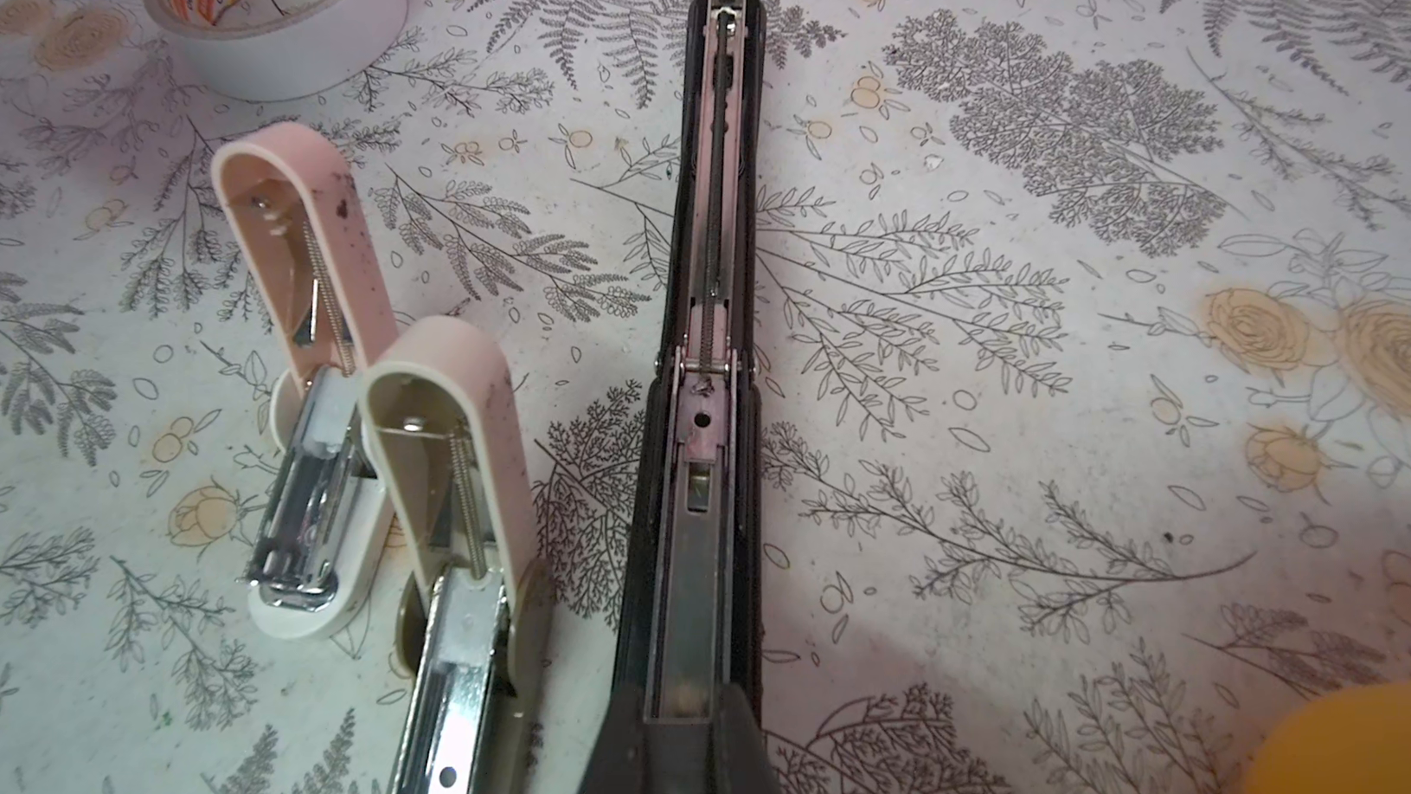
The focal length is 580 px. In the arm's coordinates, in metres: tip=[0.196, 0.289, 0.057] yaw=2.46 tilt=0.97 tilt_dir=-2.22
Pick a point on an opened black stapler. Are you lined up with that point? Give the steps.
Opened black stapler: pixel (708, 290)
Going straight down, the gripper lands at: (677, 722)
Error right in the picture ≈ 0.009 m
Error up in the picture ≈ 0.096 m
Picture right, in the arm's axes = (cos(yaw), sin(yaw)) = (cos(2.46), sin(2.46)) = (-0.777, 0.630)
Picture up, in the arm's axes = (-sin(yaw), cos(yaw)) = (-0.630, -0.777)
Move = error right × picture right + error up × picture up = 0.009 × (-0.777, 0.630) + 0.096 × (-0.630, -0.777) = (-0.067, -0.069) m
Goal = tip + move = (0.196, 0.289) + (-0.067, -0.069) = (0.129, 0.220) m
Length of the move = √((-0.067)² + (-0.069)²) = 0.096 m
Lined up (within 0.02 m)? 0.096 ≥ 0.02, so no
